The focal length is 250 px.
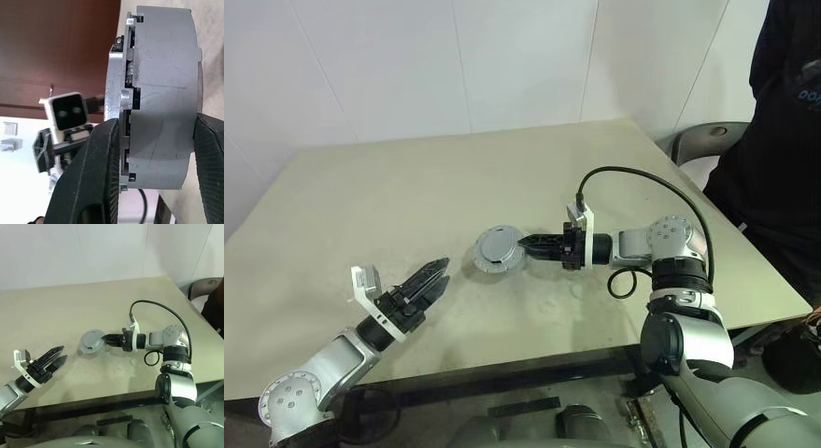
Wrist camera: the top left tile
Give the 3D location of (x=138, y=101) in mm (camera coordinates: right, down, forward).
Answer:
(10, -4, 96)

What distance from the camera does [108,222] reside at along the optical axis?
0.063 m

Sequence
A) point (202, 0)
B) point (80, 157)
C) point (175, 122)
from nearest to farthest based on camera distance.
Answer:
1. point (80, 157)
2. point (175, 122)
3. point (202, 0)

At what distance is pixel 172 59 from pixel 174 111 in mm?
21

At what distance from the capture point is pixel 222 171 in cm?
6.7

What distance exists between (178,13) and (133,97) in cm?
5.1

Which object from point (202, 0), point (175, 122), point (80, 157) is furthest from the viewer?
point (202, 0)

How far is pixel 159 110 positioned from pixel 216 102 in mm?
139

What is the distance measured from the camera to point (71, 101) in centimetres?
28.9

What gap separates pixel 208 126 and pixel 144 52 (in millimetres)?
39

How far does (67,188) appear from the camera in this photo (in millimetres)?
66

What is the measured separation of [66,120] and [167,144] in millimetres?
197

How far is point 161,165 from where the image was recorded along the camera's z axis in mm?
103

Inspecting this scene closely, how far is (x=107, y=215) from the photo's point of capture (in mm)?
63

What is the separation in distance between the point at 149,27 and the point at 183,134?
0.048 metres

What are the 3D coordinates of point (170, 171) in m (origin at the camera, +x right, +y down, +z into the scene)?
(0.024, 0.024, 0.104)

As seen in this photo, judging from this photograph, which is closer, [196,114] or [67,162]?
[196,114]

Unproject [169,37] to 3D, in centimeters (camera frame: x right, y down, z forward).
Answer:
(2.4, -3.1, 10.3)

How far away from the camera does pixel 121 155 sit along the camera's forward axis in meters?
0.103

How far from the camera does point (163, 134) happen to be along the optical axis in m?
0.096

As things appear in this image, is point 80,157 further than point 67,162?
No

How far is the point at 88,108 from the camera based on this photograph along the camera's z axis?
0.296 metres

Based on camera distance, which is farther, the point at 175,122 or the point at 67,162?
the point at 67,162
